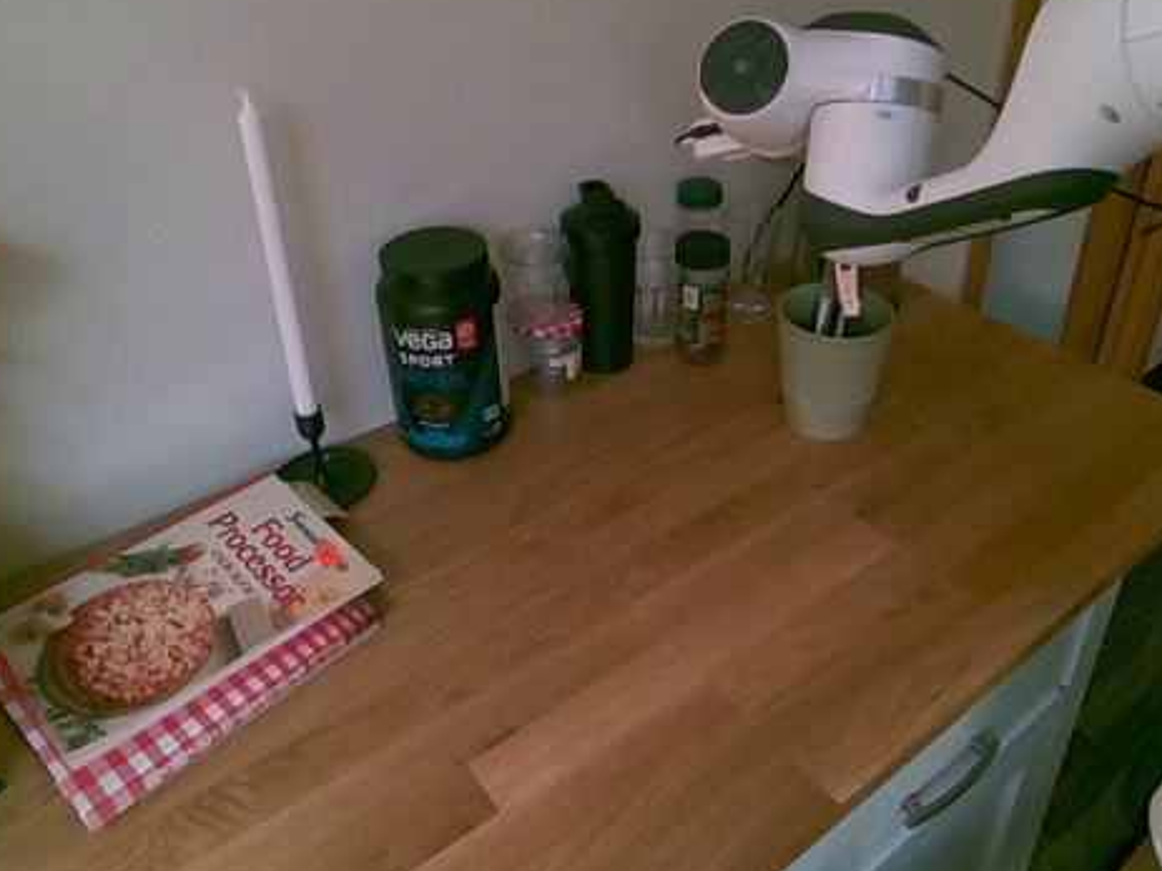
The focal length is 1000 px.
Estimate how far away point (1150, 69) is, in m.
0.489
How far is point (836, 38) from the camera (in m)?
0.710
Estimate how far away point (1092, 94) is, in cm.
51.7
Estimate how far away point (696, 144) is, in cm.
90.7
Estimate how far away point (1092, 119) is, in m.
0.527
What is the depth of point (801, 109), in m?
0.729
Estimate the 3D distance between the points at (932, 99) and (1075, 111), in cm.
18.8
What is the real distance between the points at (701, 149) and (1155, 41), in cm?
45.9
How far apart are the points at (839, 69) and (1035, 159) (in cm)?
18.2
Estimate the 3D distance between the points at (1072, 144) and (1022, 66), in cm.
5.3
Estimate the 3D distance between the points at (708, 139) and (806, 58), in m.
0.207
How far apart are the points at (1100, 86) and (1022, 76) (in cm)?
5.4
